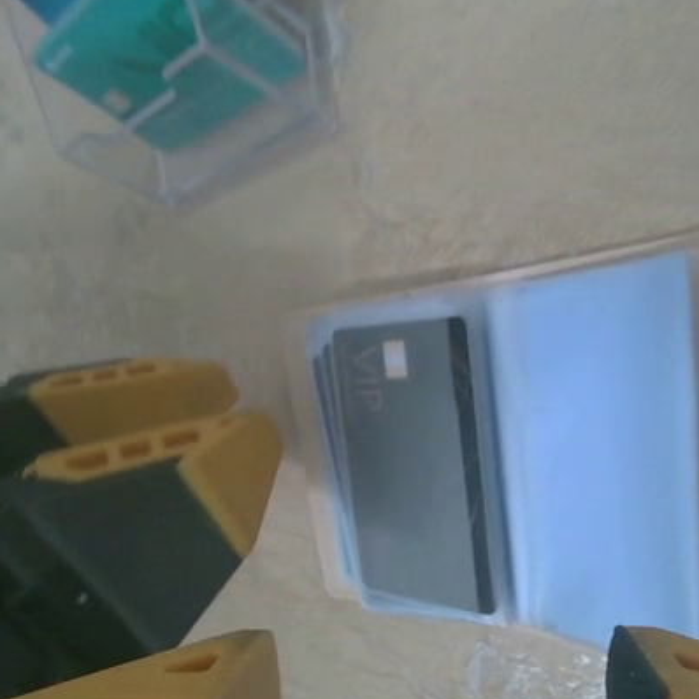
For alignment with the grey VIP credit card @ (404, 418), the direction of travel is left.
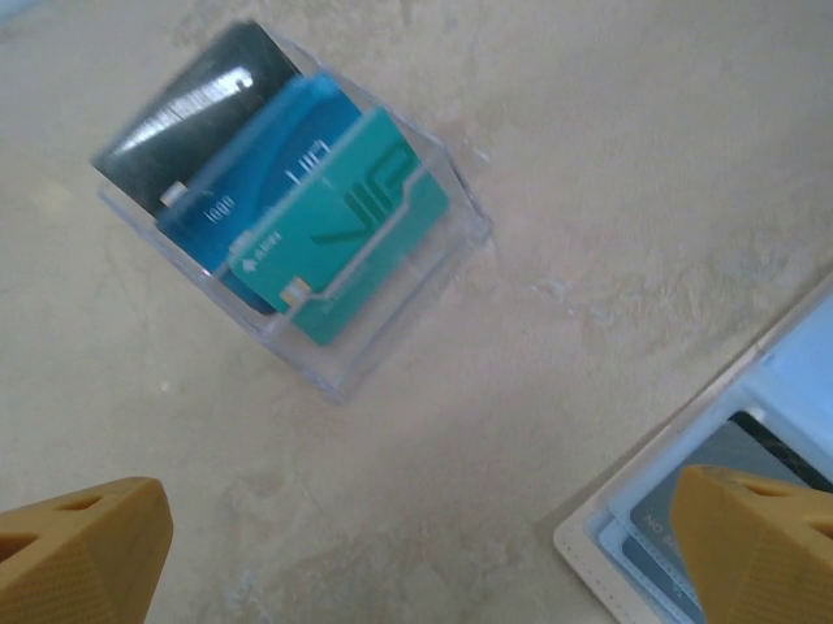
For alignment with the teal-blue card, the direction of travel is left.
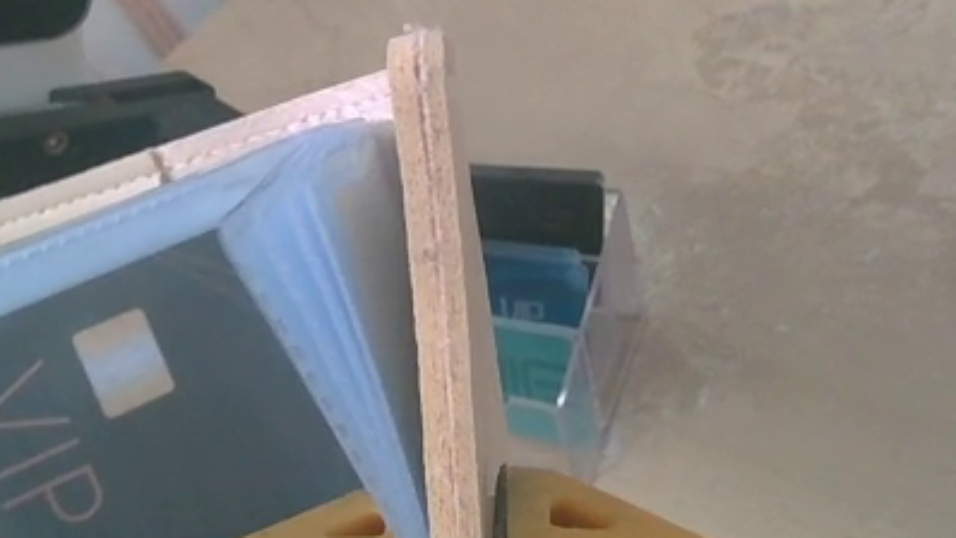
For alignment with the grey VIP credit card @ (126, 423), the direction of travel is left.
